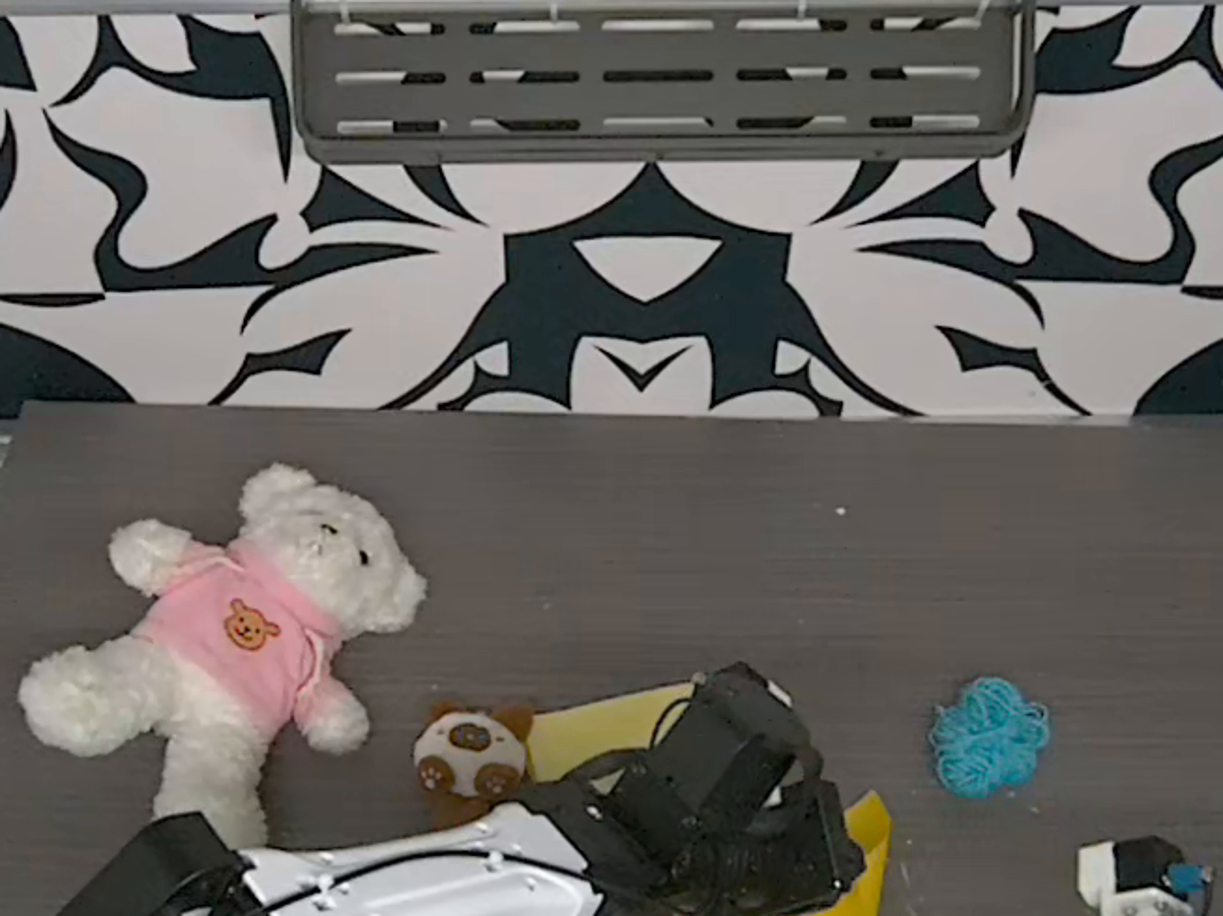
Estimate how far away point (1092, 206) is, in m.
1.11
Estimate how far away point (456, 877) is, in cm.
57.8
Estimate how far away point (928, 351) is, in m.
1.21
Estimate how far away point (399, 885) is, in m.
0.56
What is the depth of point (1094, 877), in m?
0.76
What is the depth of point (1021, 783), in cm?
100.3
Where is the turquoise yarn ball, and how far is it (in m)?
(987, 740), 0.999 m
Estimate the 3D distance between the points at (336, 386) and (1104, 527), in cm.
66.5
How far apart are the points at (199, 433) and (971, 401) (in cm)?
68.3
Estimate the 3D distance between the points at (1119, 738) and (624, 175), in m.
0.56
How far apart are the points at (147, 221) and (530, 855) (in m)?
0.71
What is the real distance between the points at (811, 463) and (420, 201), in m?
0.41
